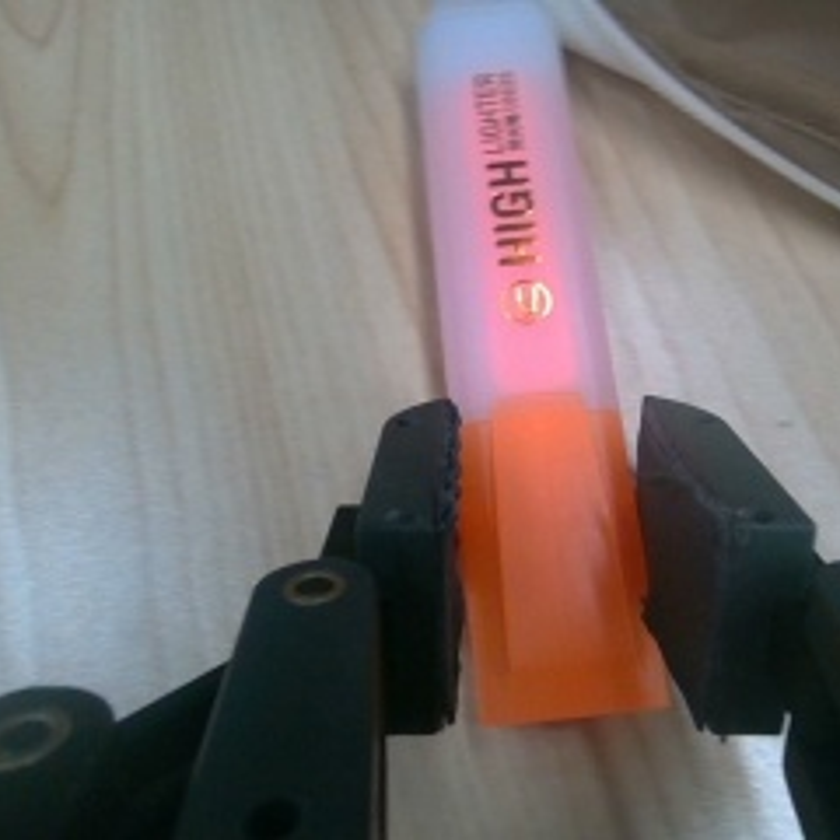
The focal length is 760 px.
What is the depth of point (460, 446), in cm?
8.8
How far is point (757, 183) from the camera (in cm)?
13.3
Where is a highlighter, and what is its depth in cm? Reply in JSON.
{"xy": [568, 663], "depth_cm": 7.9}
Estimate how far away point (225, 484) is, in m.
0.116
